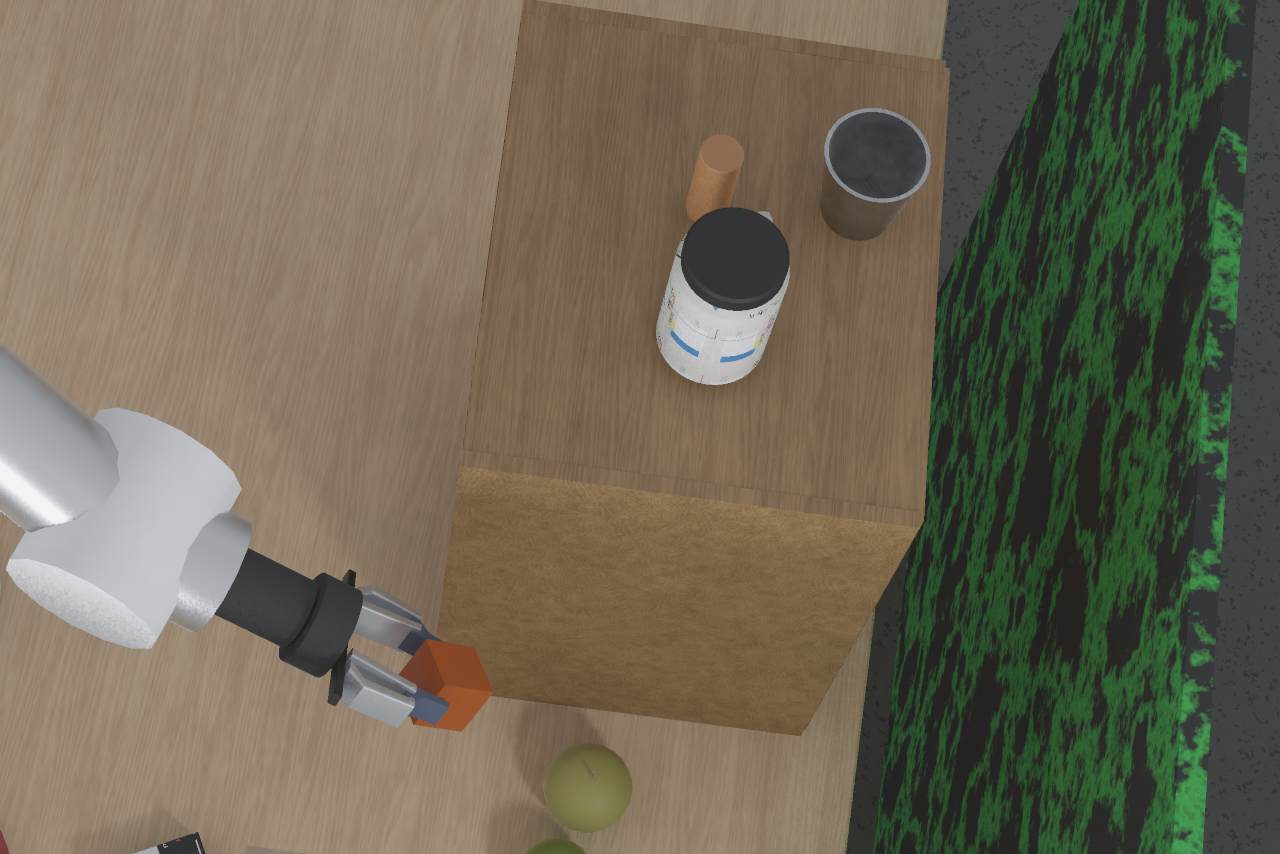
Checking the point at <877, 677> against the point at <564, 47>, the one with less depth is the point at <564, 47>.
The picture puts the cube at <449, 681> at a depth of one hundred seventy-eight centimetres.
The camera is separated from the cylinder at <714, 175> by one hundred eighty-one centimetres.
